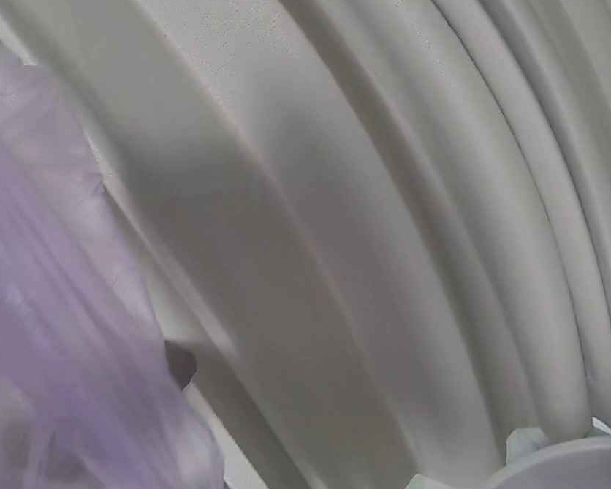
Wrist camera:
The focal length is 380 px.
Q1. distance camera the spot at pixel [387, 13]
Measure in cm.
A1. It's roughly 36.9 cm from the lens.

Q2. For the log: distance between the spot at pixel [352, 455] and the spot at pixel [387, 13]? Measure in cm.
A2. I'd say 50.7 cm.

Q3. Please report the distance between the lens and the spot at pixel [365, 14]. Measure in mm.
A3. Looks like 382 mm.

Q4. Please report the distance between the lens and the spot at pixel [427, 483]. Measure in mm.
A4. I'd say 530 mm.

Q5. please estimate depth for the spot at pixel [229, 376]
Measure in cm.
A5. Roughly 44.3 cm.

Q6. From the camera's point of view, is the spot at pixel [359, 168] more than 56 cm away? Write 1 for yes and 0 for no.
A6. 0

